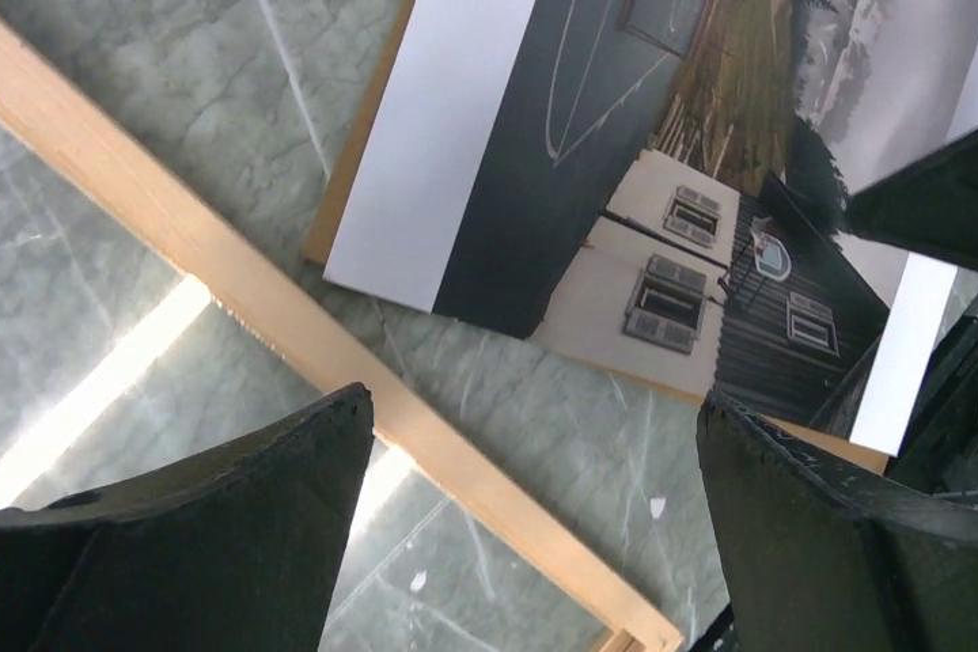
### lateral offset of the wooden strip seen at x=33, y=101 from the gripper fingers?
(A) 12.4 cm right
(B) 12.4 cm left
B

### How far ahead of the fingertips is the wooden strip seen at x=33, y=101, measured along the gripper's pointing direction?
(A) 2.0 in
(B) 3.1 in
A

